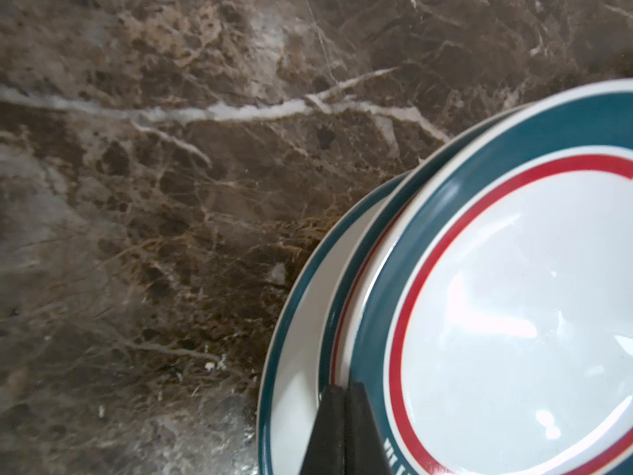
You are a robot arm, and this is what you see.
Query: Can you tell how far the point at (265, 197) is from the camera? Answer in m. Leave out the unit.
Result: 0.118
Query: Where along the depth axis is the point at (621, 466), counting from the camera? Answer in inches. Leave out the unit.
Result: 4.9
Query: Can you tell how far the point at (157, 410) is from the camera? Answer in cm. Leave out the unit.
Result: 10.9
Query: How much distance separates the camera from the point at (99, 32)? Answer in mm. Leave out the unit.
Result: 103
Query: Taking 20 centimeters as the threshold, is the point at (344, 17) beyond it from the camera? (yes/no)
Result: no
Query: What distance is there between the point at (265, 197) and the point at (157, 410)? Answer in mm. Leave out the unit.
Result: 78
